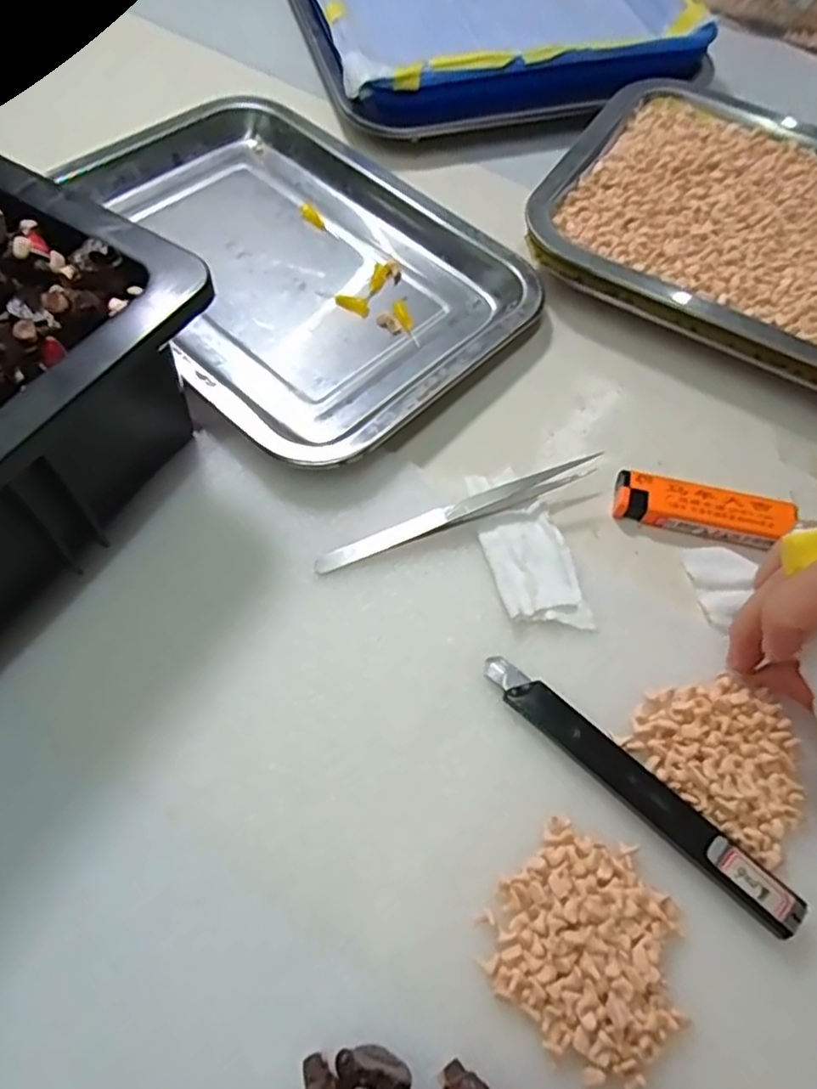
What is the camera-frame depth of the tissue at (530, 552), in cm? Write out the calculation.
Edge pixels: (465, 478), (592, 629)
Actual span across the line of sight ~ 8.8 cm
Span in pixels = sqrt((592 - 465)**2 + (629 - 478)**2) = 197 px
Focal length ~ 680 px
Depth = focal length * actual span / span in pixels = 680 * 8.8 / 197 = 30.4 cm
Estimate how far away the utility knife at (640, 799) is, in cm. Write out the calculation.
Edge pixels: (487, 660), (797, 925)
Actual span across the line of sight ~ 15.2 cm
Span in pixels = sqrt((797 - 487)**2 + (925 - 660)**2) = 408 px
Depth = focal length * actual span / span in pixels = 680 * 15.2 / 408 = 25.3 cm
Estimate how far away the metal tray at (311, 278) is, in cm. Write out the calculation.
Edge pixels: (186, 113), (420, 416)
Actual span across the line of sight ~ 21.1 cm
Span in pixels = sqrt((420 - 186)**2 + (416 - 113)**2) = 383 px
Depth = focal length * actual span / span in pixels = 680 * 21.1 / 383 = 37.5 cm
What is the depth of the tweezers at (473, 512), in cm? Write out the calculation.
Edge pixels: (316, 563), (595, 466)
Actual span across the line of sight ~ 13.4 cm
Span in pixels = sqrt((595 - 316)**2 + (563 - 466)**2) = 295 px
Depth = focal length * actual span / span in pixels = 680 * 13.4 / 295 = 30.9 cm
